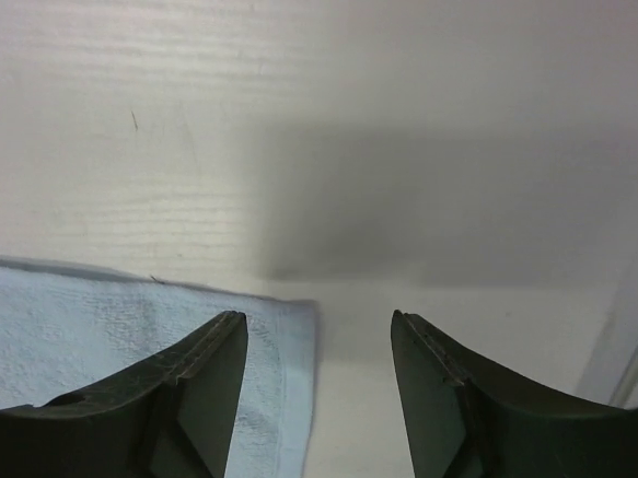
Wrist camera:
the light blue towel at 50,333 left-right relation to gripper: left
